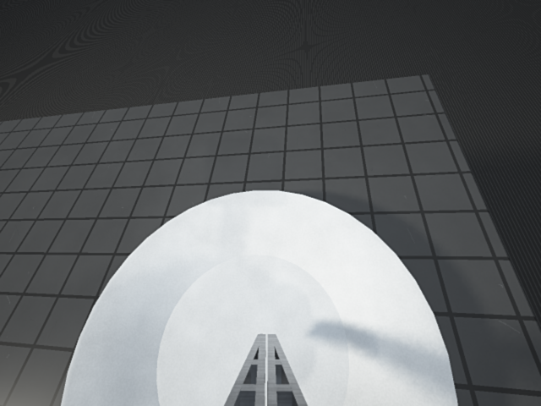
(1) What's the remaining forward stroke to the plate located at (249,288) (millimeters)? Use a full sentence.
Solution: In the gripper's forward direction, the gap from the tips to the plate located at (249,288) measures 34 millimeters.
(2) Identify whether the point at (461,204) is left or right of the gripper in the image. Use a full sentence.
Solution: With respect to the fingers, the point at (461,204) is located on the right.
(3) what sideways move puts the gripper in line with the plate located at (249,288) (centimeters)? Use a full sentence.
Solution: Laterally, the plate located at (249,288) lies away from the gripper tips by 1.1 centimeters left.
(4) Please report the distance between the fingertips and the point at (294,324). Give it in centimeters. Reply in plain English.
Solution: Straight-line range from the fingertips to the point at (294,324): 2.4 centimeters.
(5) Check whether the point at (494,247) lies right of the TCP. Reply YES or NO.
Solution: YES
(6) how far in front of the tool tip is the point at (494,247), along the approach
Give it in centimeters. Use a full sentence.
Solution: Along the gripper's pointing direction, the point at (494,247) lies ahead of the fingertips by 2.5 centimeters.
